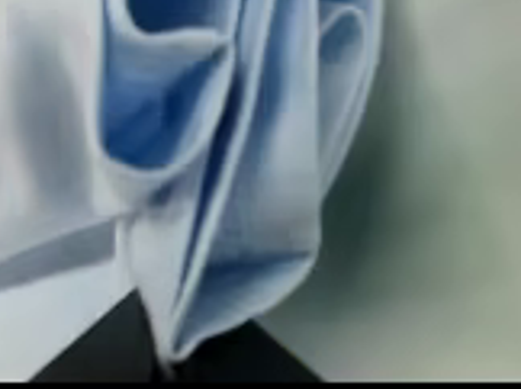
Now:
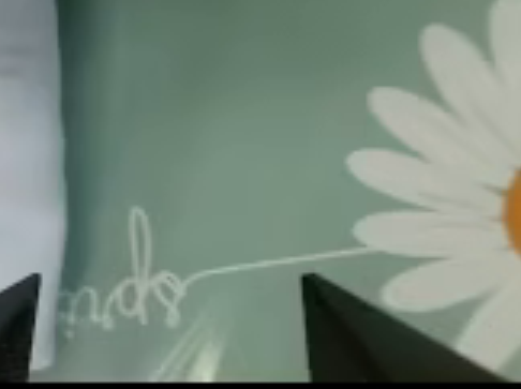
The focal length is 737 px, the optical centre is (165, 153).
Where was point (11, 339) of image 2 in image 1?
on the gripper
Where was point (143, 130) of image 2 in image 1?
out of view
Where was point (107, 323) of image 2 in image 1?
out of view
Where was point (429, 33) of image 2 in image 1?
out of view
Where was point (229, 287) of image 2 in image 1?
out of view
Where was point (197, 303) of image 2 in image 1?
out of view
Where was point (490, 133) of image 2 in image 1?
out of view
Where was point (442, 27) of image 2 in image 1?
out of view
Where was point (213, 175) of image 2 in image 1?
out of view
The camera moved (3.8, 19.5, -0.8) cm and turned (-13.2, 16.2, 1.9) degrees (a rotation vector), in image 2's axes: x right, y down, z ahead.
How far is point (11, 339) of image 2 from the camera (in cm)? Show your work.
Same point in image 1: it moves with the camera, so can't triangulate
Depth ~ 16.7 cm
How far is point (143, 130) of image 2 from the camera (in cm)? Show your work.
Same point in image 1: out of view, so can't triangulate
Depth ~ 23.8 cm
